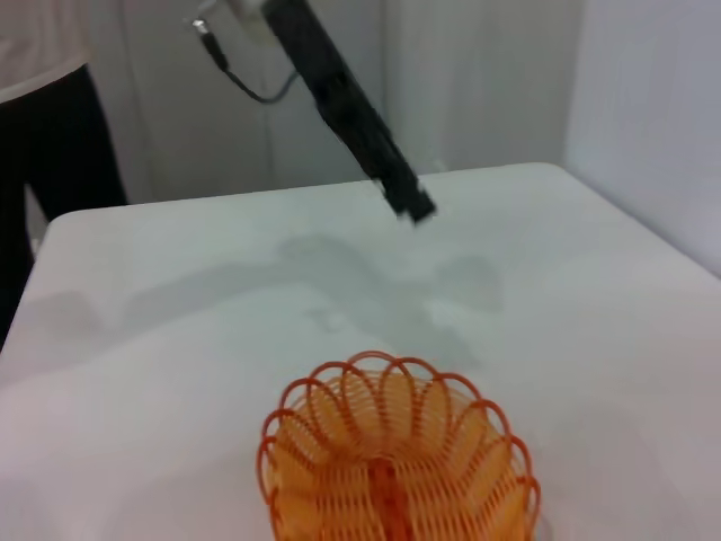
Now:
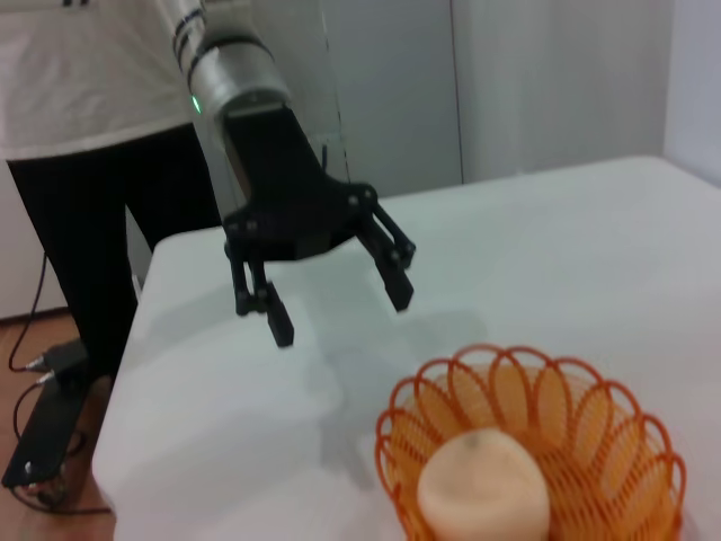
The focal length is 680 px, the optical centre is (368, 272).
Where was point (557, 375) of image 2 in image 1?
[441, 389]
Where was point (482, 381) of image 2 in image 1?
[373, 387]
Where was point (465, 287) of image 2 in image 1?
[372, 288]
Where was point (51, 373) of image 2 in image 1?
out of view
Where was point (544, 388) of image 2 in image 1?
[429, 399]
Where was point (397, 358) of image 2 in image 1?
[296, 356]
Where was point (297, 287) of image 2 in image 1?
[205, 273]
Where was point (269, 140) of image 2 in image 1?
moved
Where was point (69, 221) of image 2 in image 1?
out of view
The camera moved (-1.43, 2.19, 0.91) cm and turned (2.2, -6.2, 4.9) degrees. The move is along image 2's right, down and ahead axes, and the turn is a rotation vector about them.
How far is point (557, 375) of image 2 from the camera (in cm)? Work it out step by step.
Same point in image 1: (441, 389)
Lens distortion: small
With the camera's turn undone = (441, 389) rotated by (-2.2, 6.2, -4.9) degrees = (529, 408)
Disparity in y = 408 - 375 = 33 px
Pixels from centre = 408 - 272 = 136 px
Depth = (focal length · move down - pixels from centre · move ahead) / disparity = (680 · 2.19 - 136 · 0.91) / 33 = (1489.2 - 123.76) / 33 = 1365.44 / 33 = 41.4 cm
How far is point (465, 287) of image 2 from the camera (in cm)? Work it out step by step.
Same point in image 1: (372, 288)
Lens distortion: small
With the camera's turn undone = (372, 288) rotated by (-2.2, 6.2, -4.9) degrees = (448, 311)
Disparity in y = 311 - 287 = 24 px
Pixels from centre = 311 - 272 = 39 px
Depth = (focal length · move down - pixels from centre · move ahead) / disparity = (680 · 2.19 - 39 · 0.91) / 24 = (1489.2 - 35.49) / 24 = 1453.71 / 24 = 60.6 cm
